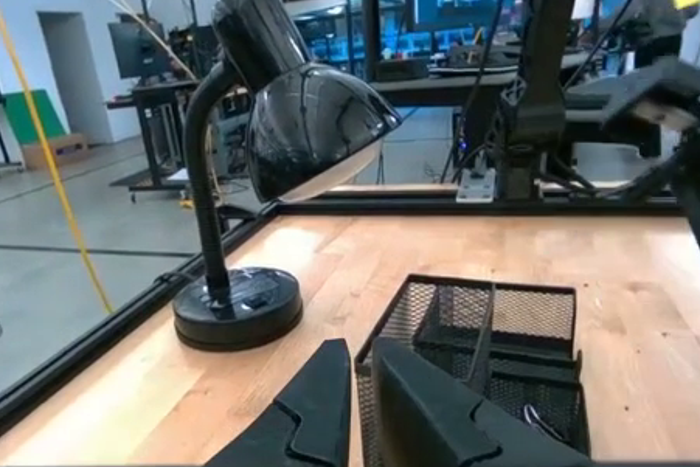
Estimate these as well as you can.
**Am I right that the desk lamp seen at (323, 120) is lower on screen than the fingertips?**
No.

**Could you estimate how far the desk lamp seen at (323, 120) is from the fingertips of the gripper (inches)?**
About 10.4 inches.

